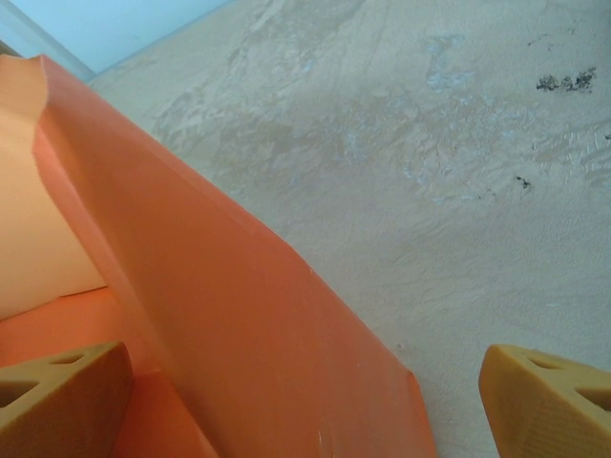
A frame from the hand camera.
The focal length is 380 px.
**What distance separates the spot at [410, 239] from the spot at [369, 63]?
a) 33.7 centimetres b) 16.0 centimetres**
b

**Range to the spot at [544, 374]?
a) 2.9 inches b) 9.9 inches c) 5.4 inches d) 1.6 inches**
a

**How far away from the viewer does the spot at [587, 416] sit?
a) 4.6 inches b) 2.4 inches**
b

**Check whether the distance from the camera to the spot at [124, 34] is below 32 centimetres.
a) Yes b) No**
b

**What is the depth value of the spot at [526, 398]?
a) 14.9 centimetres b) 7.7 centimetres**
b

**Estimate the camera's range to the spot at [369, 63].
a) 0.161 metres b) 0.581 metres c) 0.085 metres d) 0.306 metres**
d

